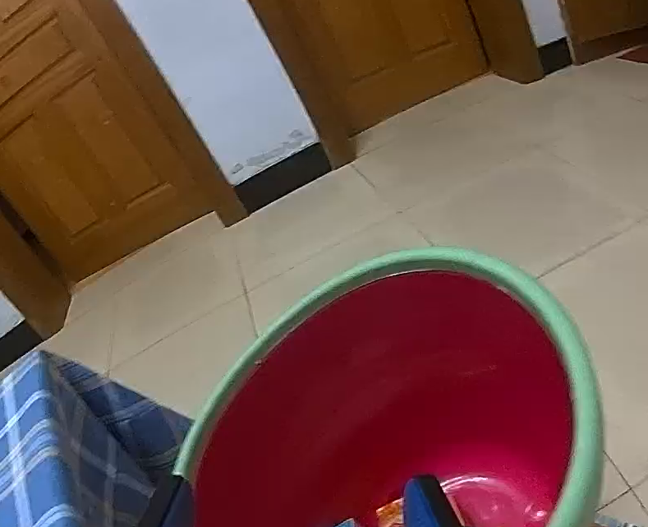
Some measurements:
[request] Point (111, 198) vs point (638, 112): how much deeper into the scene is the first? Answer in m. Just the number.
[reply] 0.52
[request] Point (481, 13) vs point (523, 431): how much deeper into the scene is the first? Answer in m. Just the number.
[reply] 1.52
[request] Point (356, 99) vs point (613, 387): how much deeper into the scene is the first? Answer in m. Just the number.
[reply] 1.23
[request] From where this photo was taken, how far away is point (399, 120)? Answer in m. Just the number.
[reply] 1.98
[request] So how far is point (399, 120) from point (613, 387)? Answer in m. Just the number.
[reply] 1.48
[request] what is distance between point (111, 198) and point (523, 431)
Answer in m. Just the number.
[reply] 1.91
